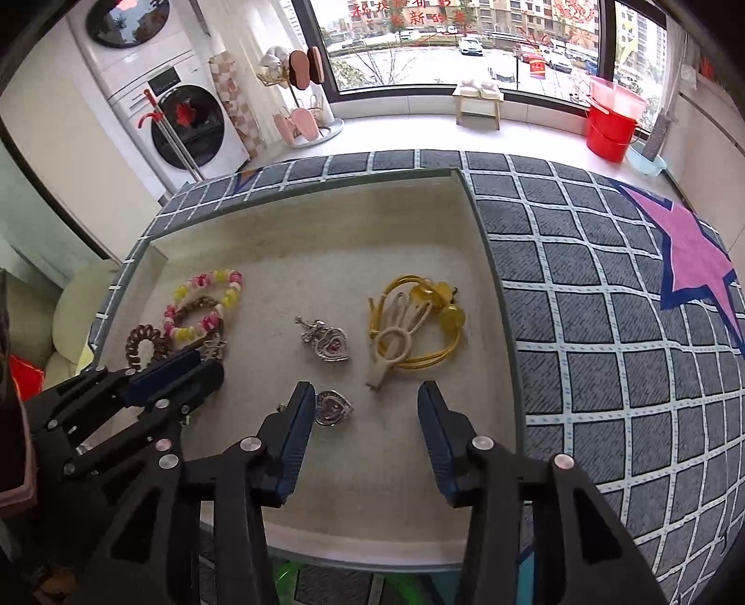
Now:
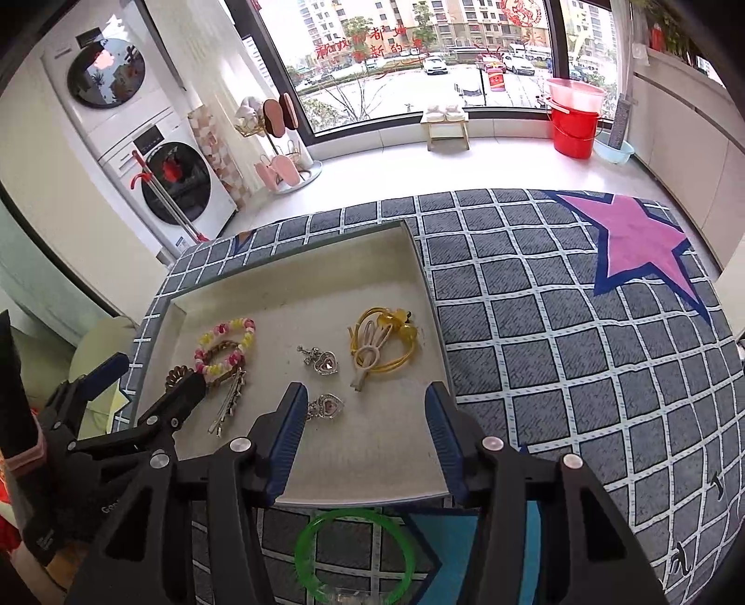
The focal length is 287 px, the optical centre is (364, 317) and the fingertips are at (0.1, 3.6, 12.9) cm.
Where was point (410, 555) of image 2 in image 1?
out of view
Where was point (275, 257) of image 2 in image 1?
[282, 195]
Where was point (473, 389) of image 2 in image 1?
[529, 407]
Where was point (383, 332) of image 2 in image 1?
[419, 311]
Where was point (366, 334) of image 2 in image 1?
[394, 311]
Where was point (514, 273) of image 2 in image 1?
[581, 263]
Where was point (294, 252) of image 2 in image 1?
[307, 191]
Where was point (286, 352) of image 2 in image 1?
[278, 321]
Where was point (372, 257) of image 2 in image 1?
[406, 208]
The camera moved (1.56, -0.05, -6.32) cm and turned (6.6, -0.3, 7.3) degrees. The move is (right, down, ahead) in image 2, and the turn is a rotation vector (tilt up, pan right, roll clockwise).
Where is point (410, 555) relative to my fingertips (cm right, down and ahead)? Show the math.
Same point in image 1: out of view, so can't triangulate
Estimated depth ≈ 12.4 cm
Right of the camera ≈ 2.7 cm
Down from the camera ≈ 14.0 cm
From the fingertips = (right, down, depth) - fingertips = (2.7, 14.0, 12.4) - (0.1, 3.6, 12.9) = (2.6, 10.4, -0.5) cm
Between the fingers? no
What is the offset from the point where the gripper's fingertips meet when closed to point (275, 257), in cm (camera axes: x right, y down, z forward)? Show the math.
Same point in image 1: (282, 195)
Lens distortion: too large to triangulate
Estimated depth ≈ 26.3 cm
Right of the camera ≈ -8.6 cm
Down from the camera ≈ -5.8 cm
From the fingertips = (right, down, depth) - fingertips = (-8.6, -5.8, 26.3) - (0.1, 3.6, 12.9) = (-8.7, -9.4, 13.4) cm
Between the fingers? no
